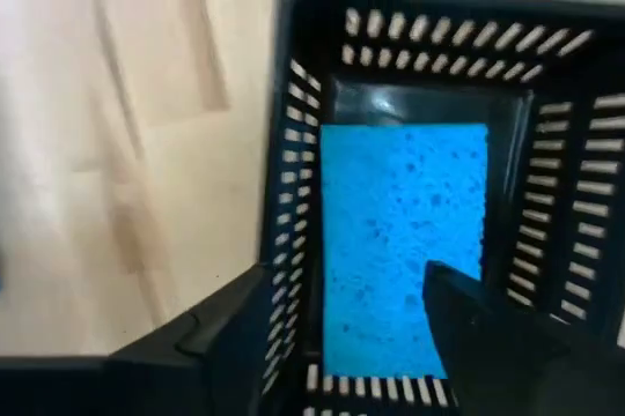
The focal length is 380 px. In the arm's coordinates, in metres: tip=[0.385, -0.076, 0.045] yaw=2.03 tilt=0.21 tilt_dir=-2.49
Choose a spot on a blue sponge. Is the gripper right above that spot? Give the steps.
Blue sponge: at (405, 242)
Spot straight below the gripper: (344, 246)
Error right in the image ~ 0.024 m
Error up in the image ~ 0.001 m
Image right, in the arm's axes = (cos(yaw), sin(yaw)) = (cos(2.03), sin(2.03)) = (-0.443, 0.896)
Image up, in the arm's axes = (-sin(yaw), cos(yaw)) = (-0.896, -0.443)
Move = error right * image right + error up * image up = 0.024 * (-0.443, 0.896) + 0.001 * (-0.896, -0.443) = (-0.012, 0.021) m
New position = tip + move = (0.385, -0.076) + (-0.012, 0.021) = (0.373, -0.055) m
Length of the move = sqrt((-0.012)**2 + 0.021**2) = 0.024 m
Lined up (within 0.02 m)? 0.024 >= 0.02, so no
